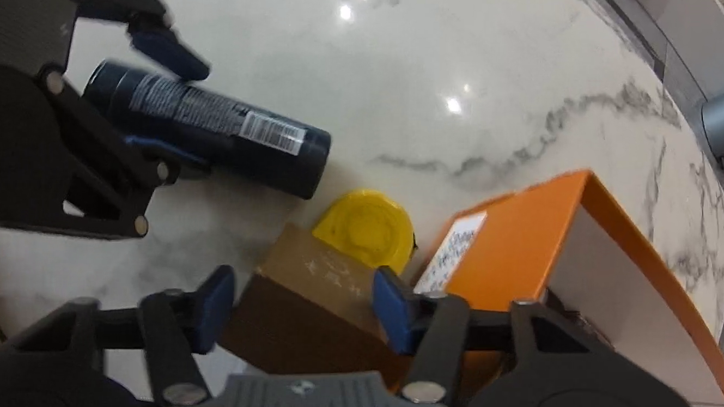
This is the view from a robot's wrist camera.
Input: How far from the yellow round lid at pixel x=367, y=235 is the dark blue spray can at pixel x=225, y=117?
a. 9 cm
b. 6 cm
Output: a
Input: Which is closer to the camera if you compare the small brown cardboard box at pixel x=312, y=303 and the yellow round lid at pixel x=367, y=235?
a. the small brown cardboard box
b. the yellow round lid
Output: a
